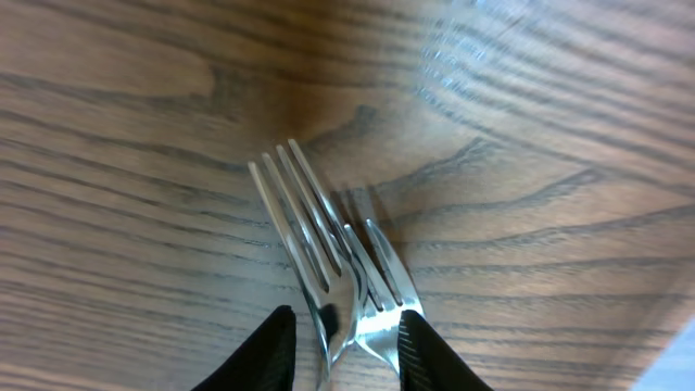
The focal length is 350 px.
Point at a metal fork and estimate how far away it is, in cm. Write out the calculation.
Position in the image: (312, 237)
Opposite edges: (293, 268), (348, 250)
Apparent size = sqrt((348 - 293)^2 + (268 - 250)^2) = 58 px
True size ≈ 1.8 cm
Distance from the camera = focal length * true size / apparent size = 350 * 1.8 / 58 = 10.9 cm
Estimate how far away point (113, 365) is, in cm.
12.5
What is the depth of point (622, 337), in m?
0.115
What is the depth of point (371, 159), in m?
0.091
